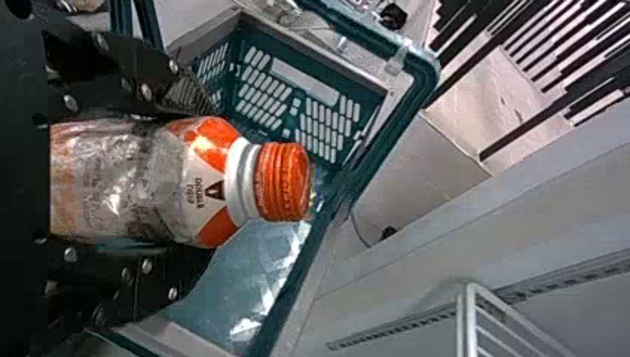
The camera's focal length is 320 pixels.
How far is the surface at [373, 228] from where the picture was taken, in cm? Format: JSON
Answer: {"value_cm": 132.2}
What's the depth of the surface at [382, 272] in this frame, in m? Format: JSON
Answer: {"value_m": 0.348}
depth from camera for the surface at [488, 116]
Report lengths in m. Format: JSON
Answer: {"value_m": 1.355}
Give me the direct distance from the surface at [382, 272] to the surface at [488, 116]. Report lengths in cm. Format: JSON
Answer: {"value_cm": 124.7}
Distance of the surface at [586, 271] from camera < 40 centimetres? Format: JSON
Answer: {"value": true}
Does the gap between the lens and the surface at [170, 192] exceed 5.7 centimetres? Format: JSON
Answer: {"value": true}
